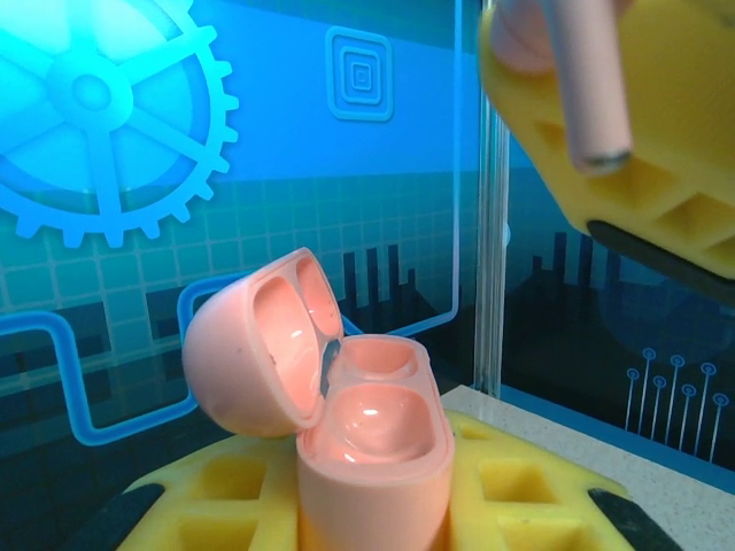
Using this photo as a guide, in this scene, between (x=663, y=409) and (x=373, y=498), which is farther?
(x=663, y=409)

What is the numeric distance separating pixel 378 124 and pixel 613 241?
1.959 ft

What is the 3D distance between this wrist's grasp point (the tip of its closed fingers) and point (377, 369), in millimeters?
15

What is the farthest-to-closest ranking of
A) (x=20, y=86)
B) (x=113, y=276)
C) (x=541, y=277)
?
1. (x=541, y=277)
2. (x=113, y=276)
3. (x=20, y=86)

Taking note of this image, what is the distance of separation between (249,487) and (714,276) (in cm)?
8.5

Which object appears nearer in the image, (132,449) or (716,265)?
(716,265)

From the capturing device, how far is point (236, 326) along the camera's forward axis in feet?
0.198

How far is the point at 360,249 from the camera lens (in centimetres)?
65.0

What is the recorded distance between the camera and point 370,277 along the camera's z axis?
0.671 m

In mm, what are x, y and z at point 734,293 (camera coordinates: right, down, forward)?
(64, 3, 77)

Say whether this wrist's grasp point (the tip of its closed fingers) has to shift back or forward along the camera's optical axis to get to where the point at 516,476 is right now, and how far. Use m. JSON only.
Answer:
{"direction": "back", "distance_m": 0.024}

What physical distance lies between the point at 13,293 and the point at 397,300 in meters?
0.486

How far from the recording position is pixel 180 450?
0.517 m

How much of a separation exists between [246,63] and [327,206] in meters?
0.197

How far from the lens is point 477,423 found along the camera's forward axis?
0.275ft

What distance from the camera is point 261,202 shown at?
54.1 cm

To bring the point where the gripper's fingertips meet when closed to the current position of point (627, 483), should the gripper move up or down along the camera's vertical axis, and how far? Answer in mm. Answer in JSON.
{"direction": "down", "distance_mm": 238}

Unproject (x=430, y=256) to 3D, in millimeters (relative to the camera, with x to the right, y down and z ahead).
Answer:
(105, -31, 749)

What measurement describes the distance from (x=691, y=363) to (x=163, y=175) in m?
0.724

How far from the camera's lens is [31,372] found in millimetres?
413

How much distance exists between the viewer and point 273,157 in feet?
1.782

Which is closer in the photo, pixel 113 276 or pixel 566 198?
pixel 566 198

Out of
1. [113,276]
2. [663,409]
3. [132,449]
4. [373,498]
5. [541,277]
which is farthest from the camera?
[541,277]

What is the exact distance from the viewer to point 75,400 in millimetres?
439

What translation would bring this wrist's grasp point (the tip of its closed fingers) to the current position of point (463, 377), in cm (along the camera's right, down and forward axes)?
(18.4, 16.3, 77.0)

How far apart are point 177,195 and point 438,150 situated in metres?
0.419

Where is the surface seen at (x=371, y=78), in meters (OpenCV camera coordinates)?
(0.006, -0.273, 0.619)
